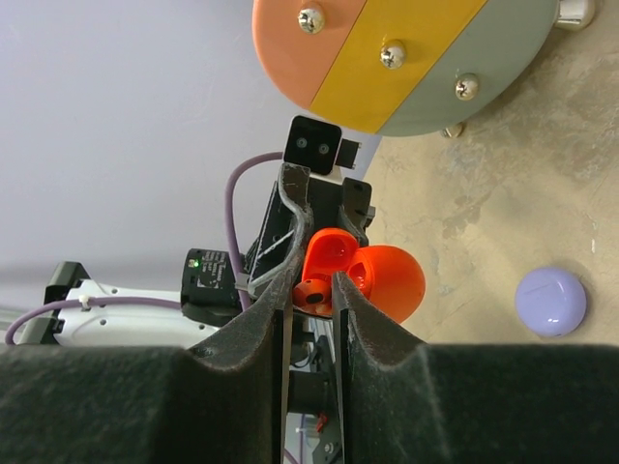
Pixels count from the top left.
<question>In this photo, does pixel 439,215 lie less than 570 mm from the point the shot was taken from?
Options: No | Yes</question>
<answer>Yes</answer>
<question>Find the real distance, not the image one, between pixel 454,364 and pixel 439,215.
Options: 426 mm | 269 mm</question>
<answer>426 mm</answer>
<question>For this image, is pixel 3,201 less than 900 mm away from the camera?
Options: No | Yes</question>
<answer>Yes</answer>
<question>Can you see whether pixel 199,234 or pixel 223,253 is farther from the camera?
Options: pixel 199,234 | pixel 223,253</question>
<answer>pixel 199,234</answer>
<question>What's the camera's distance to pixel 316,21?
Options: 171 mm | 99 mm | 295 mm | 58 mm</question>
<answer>295 mm</answer>
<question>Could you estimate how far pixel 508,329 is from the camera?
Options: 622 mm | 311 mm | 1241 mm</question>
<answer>311 mm</answer>
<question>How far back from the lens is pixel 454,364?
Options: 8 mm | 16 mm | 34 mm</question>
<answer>34 mm</answer>
